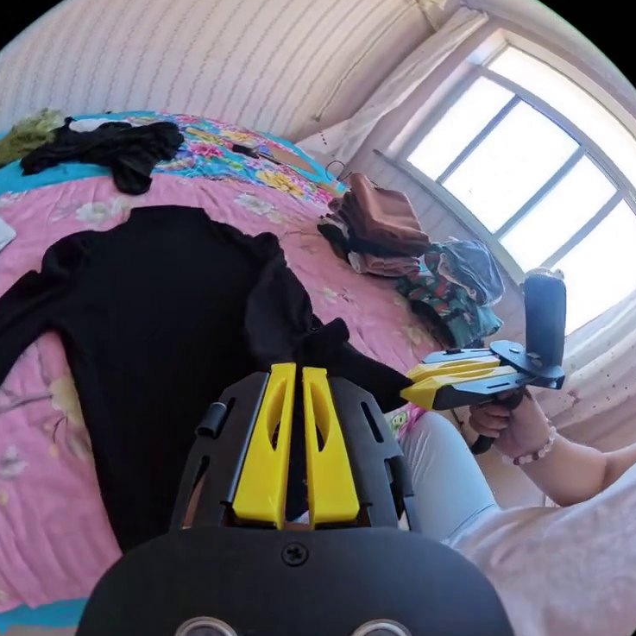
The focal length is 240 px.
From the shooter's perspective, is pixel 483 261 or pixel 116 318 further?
pixel 483 261

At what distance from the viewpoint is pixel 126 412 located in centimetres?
18.5

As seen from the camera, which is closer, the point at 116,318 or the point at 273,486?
the point at 273,486

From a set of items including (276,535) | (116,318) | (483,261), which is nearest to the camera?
(276,535)

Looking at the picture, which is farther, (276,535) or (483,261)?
(483,261)

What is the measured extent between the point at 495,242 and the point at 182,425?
5.984 feet

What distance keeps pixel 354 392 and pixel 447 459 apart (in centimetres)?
45.1

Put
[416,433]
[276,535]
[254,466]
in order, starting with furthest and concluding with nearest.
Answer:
[416,433] > [254,466] > [276,535]

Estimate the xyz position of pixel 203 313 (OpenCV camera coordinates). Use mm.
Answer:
(-161, -10, 320)

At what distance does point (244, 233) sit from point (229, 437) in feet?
1.67

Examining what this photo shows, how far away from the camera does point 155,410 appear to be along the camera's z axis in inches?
8.14

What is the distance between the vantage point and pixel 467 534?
0.753 feet

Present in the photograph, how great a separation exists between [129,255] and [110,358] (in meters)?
0.19

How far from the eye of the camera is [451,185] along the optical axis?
1499 mm

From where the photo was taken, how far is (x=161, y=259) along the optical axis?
33.9 cm

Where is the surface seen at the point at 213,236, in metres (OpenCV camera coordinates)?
(-0.199, -0.164, 0.438)

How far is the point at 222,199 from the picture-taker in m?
0.54

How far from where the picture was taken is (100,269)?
0.858 feet

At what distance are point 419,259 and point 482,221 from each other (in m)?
1.14

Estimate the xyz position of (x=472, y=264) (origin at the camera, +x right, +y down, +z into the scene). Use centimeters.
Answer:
(44.6, -17.1, 62.6)

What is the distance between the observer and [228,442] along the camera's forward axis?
0.07 m

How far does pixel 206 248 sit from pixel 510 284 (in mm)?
1649

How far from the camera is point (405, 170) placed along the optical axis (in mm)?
1550
